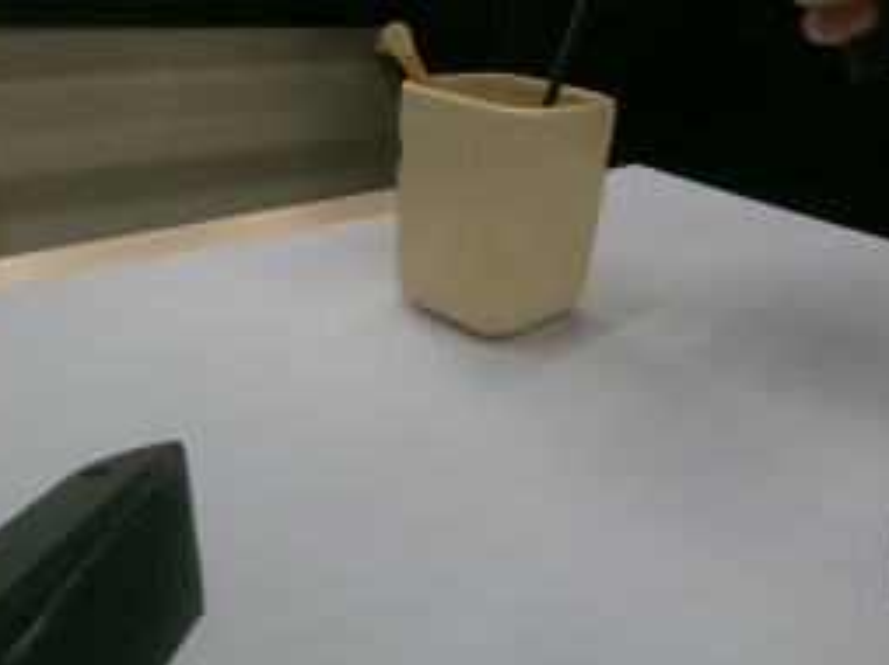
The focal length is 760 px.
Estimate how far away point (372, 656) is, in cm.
20.9
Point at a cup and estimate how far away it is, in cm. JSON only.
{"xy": [502, 201], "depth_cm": 33.4}
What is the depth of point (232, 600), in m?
0.222
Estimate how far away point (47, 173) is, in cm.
135.9
